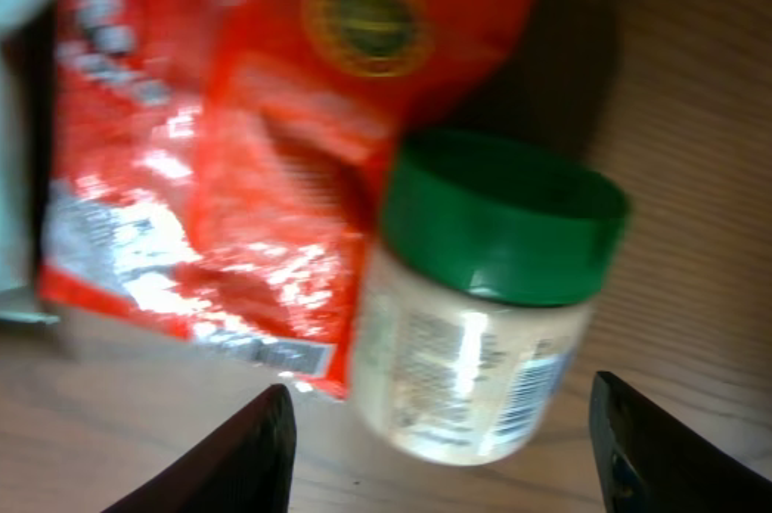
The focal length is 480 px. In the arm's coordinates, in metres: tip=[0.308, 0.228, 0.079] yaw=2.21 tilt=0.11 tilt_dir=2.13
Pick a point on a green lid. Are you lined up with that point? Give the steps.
Green lid: pixel (505, 218)
Going straight down, the gripper lands at: (419, 336)
Gap right in the image ≈ 0.020 m
Gap up in the image ≈ 0.031 m
Image right, in the arm's axes = (cos(yaw), sin(yaw)) = (cos(2.21), sin(2.21)) = (-0.597, 0.803)
Image up, in the arm's axes = (-sin(yaw), cos(yaw)) = (-0.803, -0.597)
Move = gap right × image right + gap up × image up = 0.020 × (-0.597, 0.803) + 0.031 × (-0.803, -0.597) = (-0.037, -0.002) m
New position = tip + move = (0.308, 0.228) + (-0.037, -0.002) = (0.271, 0.226) m
Distance to move = √((-0.037)² + (-0.002)²) = 0.037 m
Lined up (within 0.02 m)? 0.037 ≥ 0.02, so no
